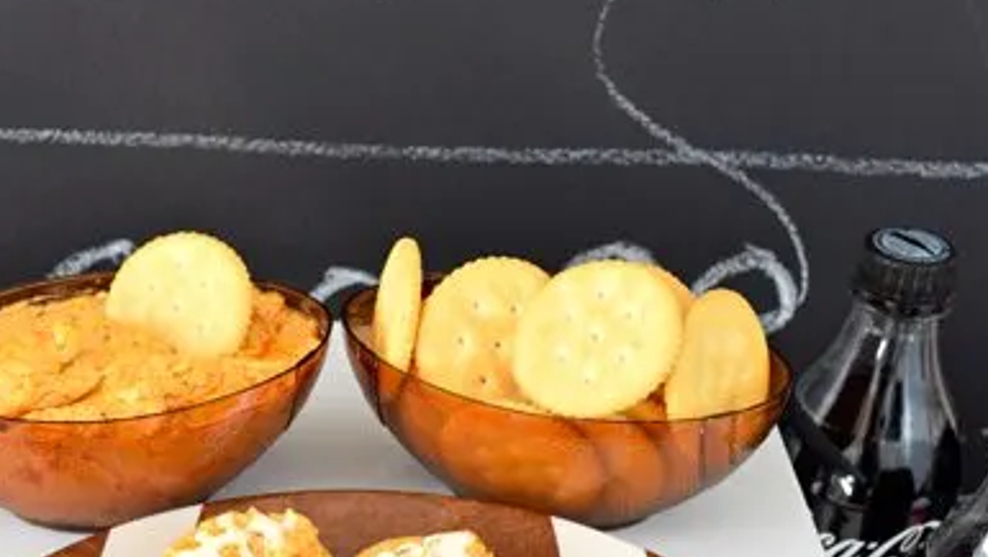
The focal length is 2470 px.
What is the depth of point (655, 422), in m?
0.69
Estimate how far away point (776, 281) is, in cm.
82.4
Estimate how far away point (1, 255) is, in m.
0.82
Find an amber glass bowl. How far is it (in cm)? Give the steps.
Location: (555, 445)
Endpoints: (370, 404), (730, 471)
Apparent span = √((730 - 370)² + (471 - 404)²) = 366 px
Real span ≈ 10.4 cm
Depth = focal length × real span / apparent span = 2470 × 10.4 / 366 = 70.2 cm
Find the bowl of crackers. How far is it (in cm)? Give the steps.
Location: (565, 383)
Endpoints: (350, 347), (781, 409)
Apparent span = √((781 - 350)² + (409 - 347)²) = 435 px
Real span ≈ 12.4 cm
Depth = focal length × real span / apparent span = 2470 × 12.4 / 435 = 70.4 cm
